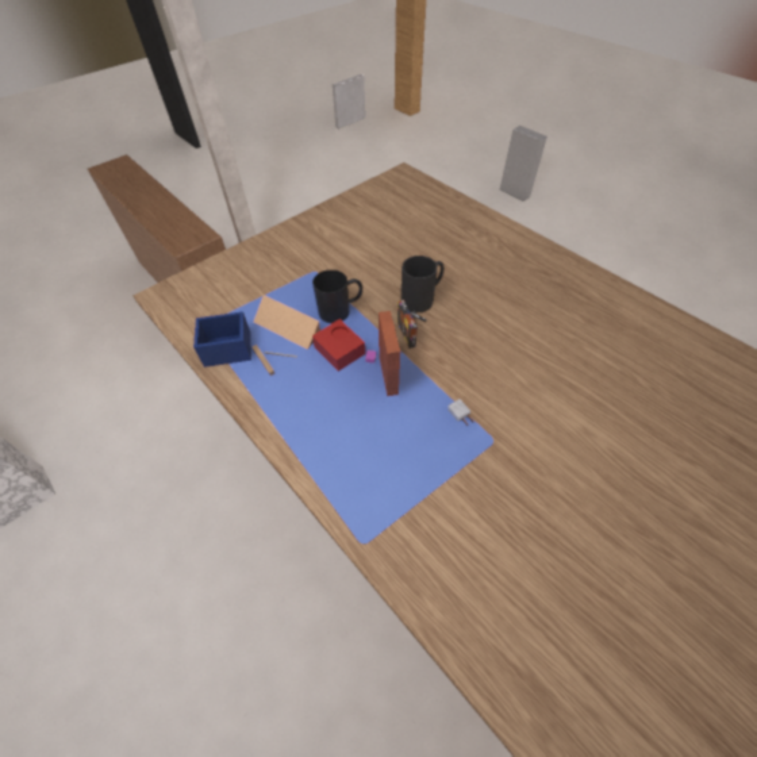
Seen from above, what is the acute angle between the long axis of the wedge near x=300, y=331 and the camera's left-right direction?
32 deg.
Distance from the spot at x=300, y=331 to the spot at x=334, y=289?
5.1 in.
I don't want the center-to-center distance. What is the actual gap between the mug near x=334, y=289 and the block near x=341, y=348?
1.0 in.
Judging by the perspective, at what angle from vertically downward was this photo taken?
36 deg.
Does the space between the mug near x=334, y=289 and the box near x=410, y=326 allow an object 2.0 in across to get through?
Yes.
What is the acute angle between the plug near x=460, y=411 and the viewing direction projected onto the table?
31 deg.
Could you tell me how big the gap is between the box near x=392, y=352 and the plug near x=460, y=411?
3.8 in.
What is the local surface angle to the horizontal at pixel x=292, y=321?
42 deg.
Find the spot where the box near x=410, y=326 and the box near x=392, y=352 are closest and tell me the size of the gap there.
1.8 in.
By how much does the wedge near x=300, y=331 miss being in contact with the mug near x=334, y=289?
1.3 in.
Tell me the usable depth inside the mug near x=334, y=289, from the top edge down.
3.4 in.
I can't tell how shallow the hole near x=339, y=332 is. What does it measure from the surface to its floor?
0.3 in.
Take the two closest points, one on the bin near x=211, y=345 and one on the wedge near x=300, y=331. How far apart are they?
1.0 in.
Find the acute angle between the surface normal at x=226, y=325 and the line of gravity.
90 deg.
